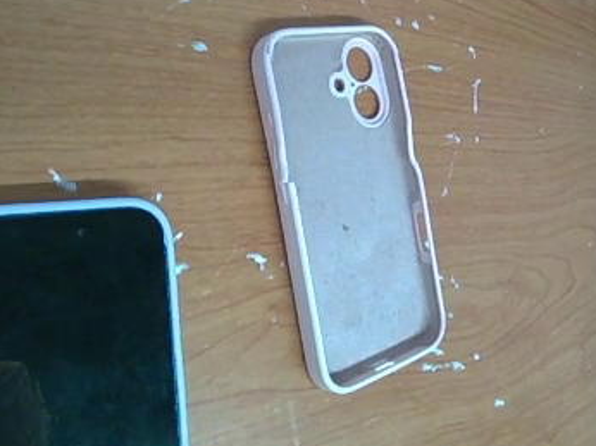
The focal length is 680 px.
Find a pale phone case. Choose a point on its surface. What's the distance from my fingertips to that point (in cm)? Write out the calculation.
Where the fingertips would meet: at (360, 403), depth ≈ 9.5 cm
Pale phone case: at (347, 173), depth ≈ 29.6 cm
Forward = object depth - fingertip depth = 29.6 - 9.5 = 20.1 cm
Right of the fingertips ≈ -0.3 cm
Down from the fingertips ≈ -2.8 cm
Straight-line distance = √(forward² + right² + down²) = √(20.1² + (-0.3)² + (-2.8)²) = 20.3 cm
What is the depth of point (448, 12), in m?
0.36
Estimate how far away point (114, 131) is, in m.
0.23
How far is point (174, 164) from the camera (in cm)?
24.6
